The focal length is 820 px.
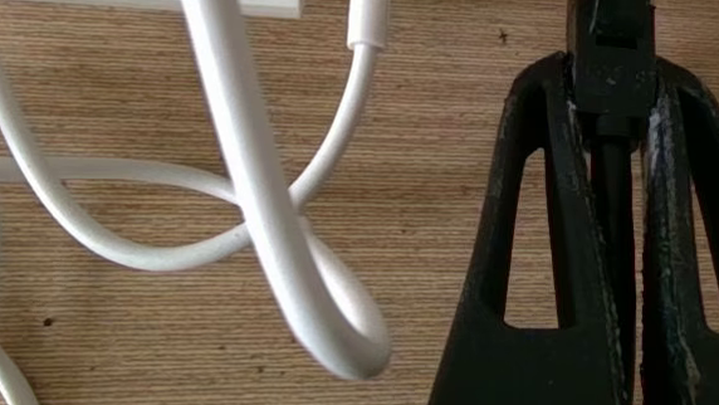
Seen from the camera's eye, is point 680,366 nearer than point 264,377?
Yes

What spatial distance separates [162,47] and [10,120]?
0.025m

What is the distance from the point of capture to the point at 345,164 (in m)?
0.142

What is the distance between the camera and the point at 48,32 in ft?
0.480

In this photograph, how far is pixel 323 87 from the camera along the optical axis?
0.144 meters

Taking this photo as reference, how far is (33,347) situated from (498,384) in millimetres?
87

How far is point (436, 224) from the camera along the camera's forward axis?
140mm

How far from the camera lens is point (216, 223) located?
141mm

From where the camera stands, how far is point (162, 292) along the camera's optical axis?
0.456 feet

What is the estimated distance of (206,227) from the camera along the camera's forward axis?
0.141 m

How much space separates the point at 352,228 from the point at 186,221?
0.087 ft

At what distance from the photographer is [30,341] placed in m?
0.138

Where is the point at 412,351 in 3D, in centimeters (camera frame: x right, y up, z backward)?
(0.9, -2.4, -13.7)

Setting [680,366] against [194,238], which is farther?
[194,238]

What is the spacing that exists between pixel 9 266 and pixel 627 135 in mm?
97

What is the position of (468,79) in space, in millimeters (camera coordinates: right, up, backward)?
(19, 22, -143)

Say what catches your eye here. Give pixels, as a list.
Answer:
- white cord (210, 34)
